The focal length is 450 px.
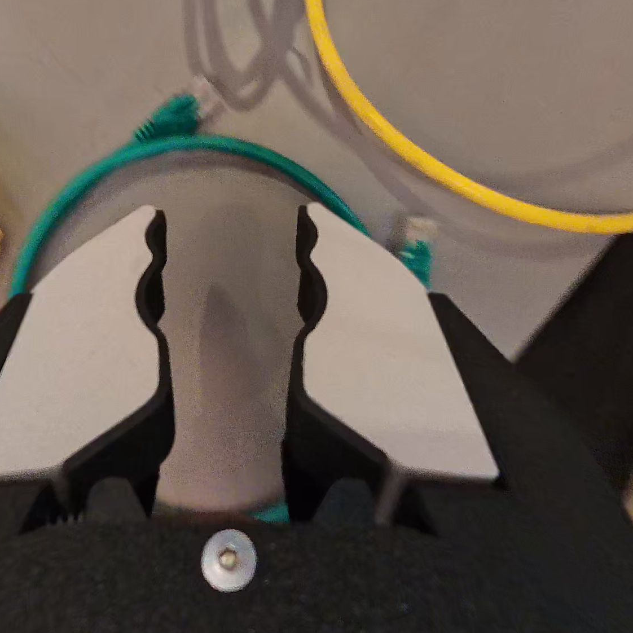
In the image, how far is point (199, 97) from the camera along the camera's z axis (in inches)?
6.73

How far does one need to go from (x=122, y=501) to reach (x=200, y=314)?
5.31 inches

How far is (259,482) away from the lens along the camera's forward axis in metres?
0.20

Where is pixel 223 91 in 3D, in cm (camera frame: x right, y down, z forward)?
(-3.9, -9.6, 17.7)

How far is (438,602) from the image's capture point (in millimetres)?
54

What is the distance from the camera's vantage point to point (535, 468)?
72mm

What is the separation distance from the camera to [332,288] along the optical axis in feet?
0.31

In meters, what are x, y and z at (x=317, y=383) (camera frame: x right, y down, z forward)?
(-0.001, 0.010, 0.078)

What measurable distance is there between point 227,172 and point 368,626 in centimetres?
16.3

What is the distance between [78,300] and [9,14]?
0.19m

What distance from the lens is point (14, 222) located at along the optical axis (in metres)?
0.18

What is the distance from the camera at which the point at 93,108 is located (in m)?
0.18

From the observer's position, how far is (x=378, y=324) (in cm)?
8.9

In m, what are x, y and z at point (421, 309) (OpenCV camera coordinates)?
(0.019, -0.002, 0.094)

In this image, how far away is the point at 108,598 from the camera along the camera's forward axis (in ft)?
0.16
